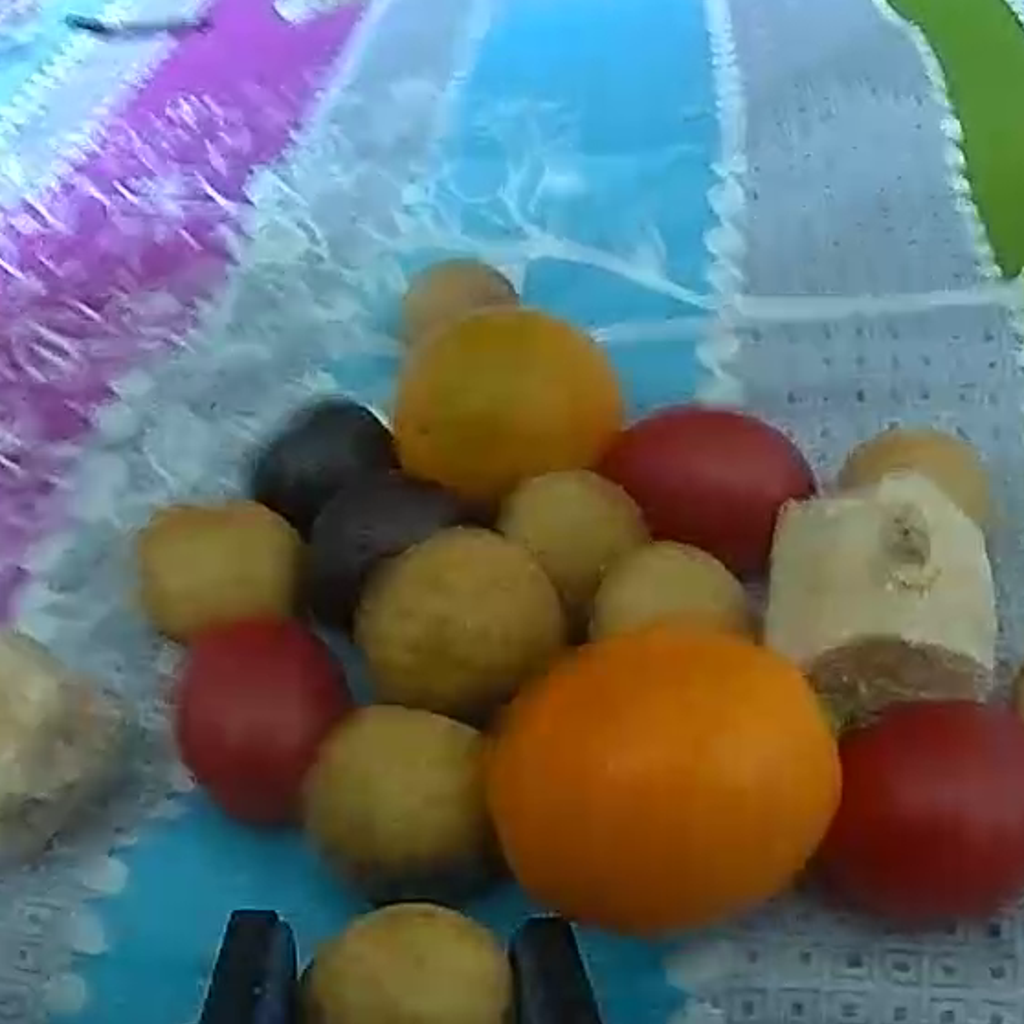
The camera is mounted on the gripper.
If a spotlight sweeping sideways lit the small tan fruit at pixel (406,1002) first and then the larger orange at pixel (661,779), which way was it moving, left or right?
right
Which is nearer the left edge of the frame, the larger orange at pixel (661,779) or the small tan fruit at pixel (406,1002)?
the small tan fruit
